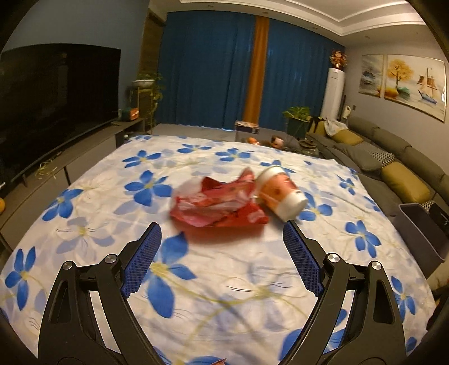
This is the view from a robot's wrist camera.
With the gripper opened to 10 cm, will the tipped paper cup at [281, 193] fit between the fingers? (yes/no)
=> Yes
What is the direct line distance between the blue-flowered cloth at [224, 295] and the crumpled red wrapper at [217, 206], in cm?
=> Approximately 11.2 cm
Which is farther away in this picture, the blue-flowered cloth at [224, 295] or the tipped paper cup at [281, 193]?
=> The tipped paper cup
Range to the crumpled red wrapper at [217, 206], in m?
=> Approximately 0.220 m
